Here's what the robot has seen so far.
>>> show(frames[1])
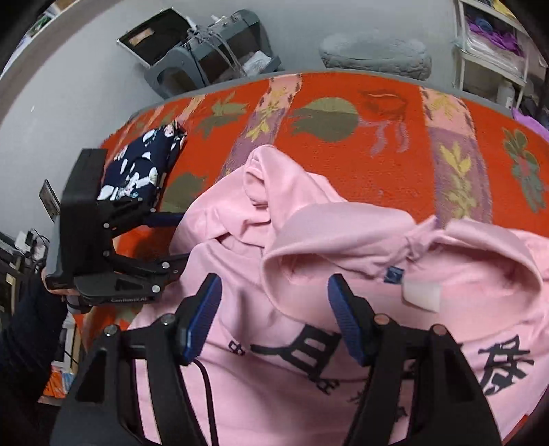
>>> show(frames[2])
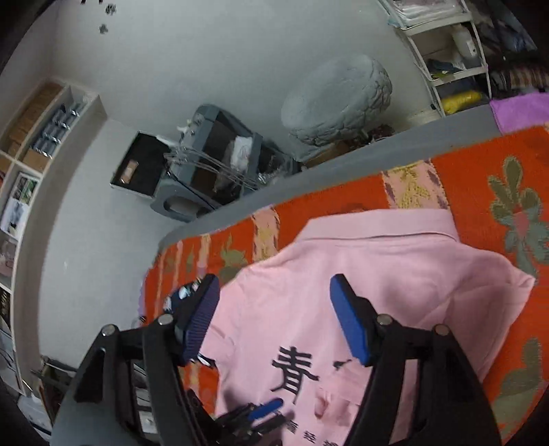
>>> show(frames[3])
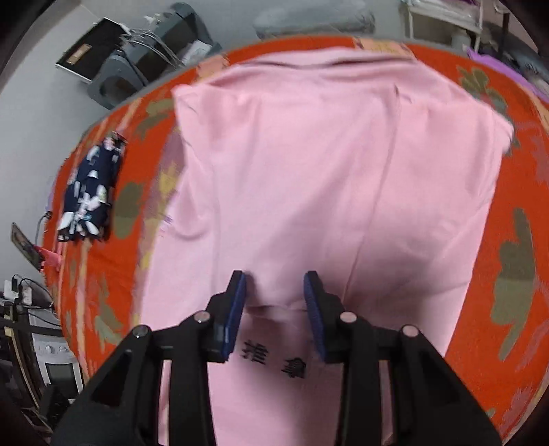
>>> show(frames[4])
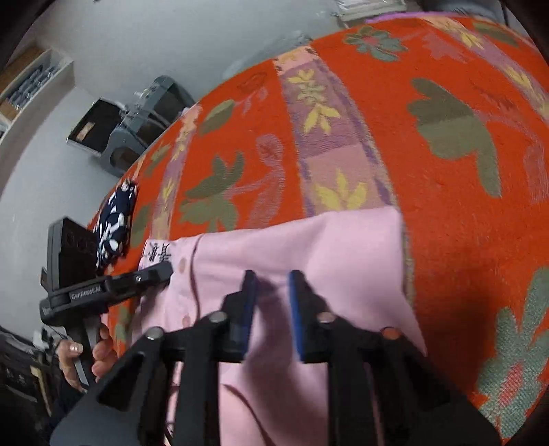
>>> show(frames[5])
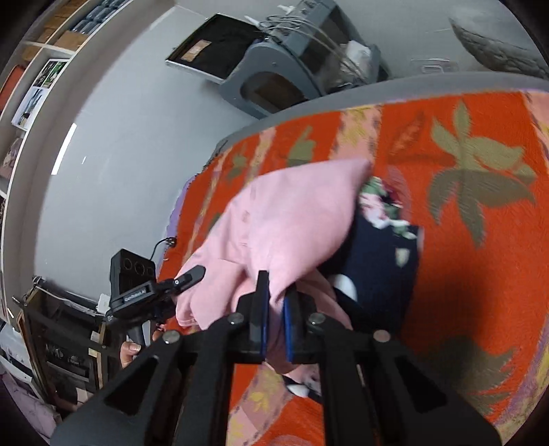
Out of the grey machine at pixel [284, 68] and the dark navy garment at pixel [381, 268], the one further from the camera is the grey machine.
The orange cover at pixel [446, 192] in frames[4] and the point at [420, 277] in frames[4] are 53 millimetres apart.
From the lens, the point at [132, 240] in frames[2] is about 1046 millimetres away.
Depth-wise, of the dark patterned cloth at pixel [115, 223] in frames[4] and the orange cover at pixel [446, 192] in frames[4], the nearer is the orange cover.
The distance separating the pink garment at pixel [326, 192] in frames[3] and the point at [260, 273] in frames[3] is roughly 68 millimetres.
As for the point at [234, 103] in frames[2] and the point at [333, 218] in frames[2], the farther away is the point at [234, 103] in frames[2].
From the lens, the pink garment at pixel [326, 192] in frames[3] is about 133 millimetres away.
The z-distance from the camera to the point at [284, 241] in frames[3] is 135 millimetres.
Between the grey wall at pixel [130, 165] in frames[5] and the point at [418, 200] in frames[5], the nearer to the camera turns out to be the point at [418, 200] in frames[5].
